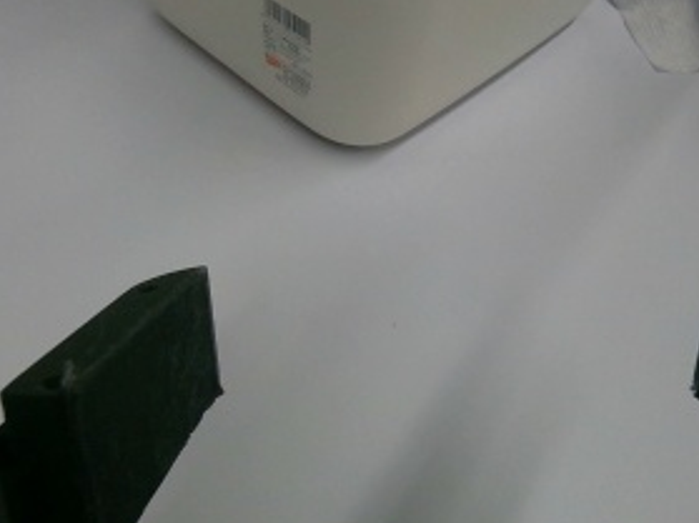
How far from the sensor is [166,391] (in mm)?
82

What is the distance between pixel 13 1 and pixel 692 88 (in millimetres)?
384

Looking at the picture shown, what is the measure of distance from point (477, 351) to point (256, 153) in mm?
129

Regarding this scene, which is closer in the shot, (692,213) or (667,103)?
(692,213)

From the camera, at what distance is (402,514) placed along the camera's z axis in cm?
16.6

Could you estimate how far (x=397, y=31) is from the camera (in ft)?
0.63

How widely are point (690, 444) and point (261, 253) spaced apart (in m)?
0.17

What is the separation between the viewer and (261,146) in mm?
248

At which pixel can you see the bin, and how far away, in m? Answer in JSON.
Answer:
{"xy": [379, 41], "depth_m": 0.194}

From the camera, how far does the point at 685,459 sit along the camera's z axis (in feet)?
0.60

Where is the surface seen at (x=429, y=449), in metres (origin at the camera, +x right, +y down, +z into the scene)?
(0.027, 0.062, 0.178)

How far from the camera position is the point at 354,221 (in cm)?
22.9

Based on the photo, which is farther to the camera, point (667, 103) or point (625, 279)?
point (667, 103)

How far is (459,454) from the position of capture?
0.18 m

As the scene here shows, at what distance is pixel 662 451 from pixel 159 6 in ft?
0.97

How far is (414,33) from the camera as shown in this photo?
19.5 cm

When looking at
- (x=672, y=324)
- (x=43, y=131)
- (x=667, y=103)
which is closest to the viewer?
(x=672, y=324)

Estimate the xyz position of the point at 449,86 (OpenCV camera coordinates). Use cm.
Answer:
(4.7, -8.2, 25.0)
